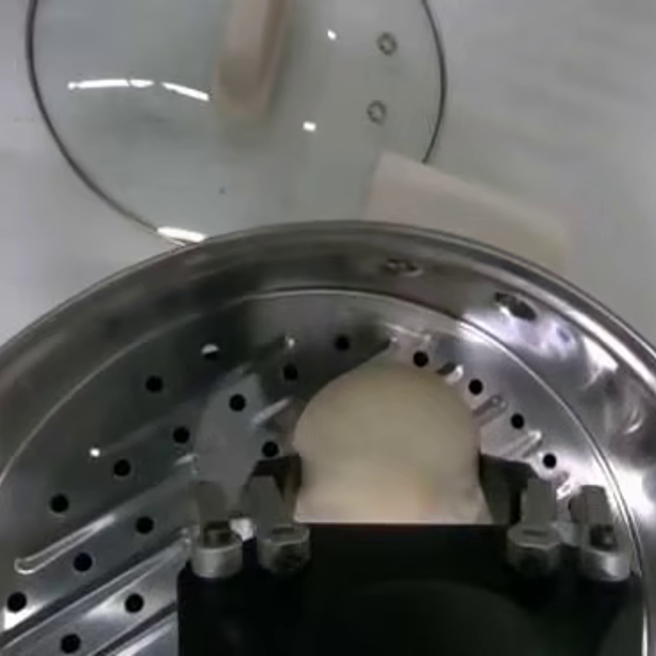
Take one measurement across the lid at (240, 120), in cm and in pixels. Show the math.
Real size ≈ 26.4 cm
Edge pixels: (47, 120), (441, 120)
Size in pixels = 441 - 47 = 394 px
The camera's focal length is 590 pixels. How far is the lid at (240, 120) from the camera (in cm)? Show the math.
Distance from the camera = focal length × real size / size in pixels = 590 × 26.4 / 394 = 39.5 cm
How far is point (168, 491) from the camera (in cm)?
25.0
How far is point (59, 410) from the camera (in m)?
0.24
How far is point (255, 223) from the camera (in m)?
0.39
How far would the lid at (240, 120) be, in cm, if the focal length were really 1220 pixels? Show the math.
Distance from the camera = focal length × real size / size in pixels = 1220 × 26.4 / 394 = 81.7 cm
